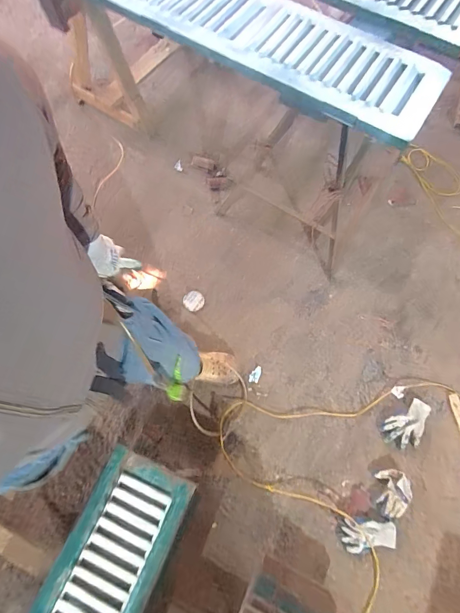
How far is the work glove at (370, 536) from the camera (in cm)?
111.3
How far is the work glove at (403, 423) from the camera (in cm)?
124.2
